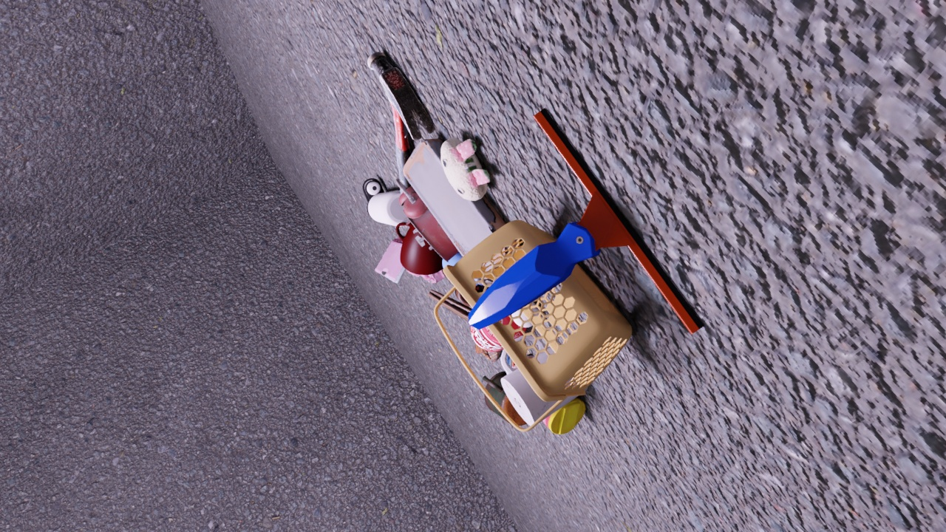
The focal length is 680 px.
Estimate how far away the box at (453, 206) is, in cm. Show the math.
Edges: (416, 146), (485, 238)
Real span parallel to the image plane ~ 16.5 cm
Span in the image = sqrt((485 - 416)**2 + (238 - 146)**2) = 115 px
Depth = focal length * real span / span in the image = 680 * 16.5 / 115 = 97.6 cm
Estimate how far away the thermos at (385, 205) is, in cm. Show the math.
Edges: (378, 178), (390, 225)
Real span parallel to the image plane ~ 9.9 cm
Span in the image = sqrt((390 - 378)**2 + (225 - 178)**2) = 49 px
Depth = focal length * real span / span in the image = 680 * 9.9 / 49 = 137.4 cm
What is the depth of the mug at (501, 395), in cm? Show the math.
Edges: (497, 373), (519, 426)
Real span parallel to the image plane ~ 10.8 cm
Span in the image = sqrt((519 - 497)**2 + (426 - 373)**2) = 57 px
Depth = focal length * real span / span in the image = 680 * 10.8 / 57 = 128.8 cm
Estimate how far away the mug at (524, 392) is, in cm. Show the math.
Edges: (504, 350), (577, 398)
Real span parallel to the image plane ~ 12.8 cm
Span in the image = sqrt((577 - 504)**2 + (398 - 350)**2) = 87 px
Depth = focal length * real span / span in the image = 680 * 12.8 / 87 = 100.0 cm
